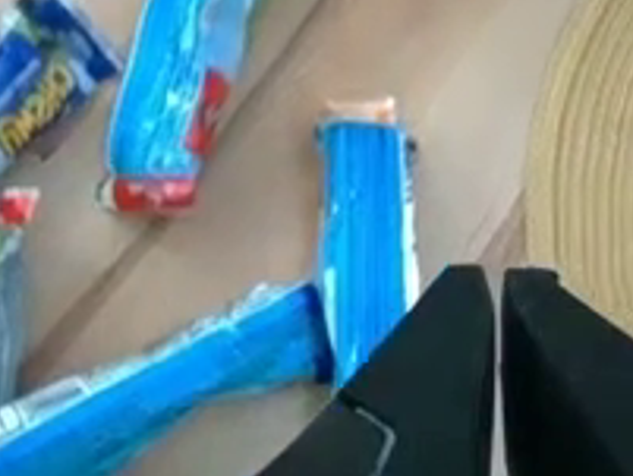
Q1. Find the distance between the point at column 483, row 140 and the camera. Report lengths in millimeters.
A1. Around 354 millimeters

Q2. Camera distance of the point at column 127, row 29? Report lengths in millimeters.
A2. Around 345 millimeters

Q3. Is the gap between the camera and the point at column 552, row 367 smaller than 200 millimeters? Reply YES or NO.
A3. YES

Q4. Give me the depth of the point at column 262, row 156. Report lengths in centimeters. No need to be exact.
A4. Around 34 centimeters

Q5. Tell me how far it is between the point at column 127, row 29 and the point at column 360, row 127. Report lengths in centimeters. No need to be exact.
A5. Around 9 centimeters

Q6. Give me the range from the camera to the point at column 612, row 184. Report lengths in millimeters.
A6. Around 356 millimeters

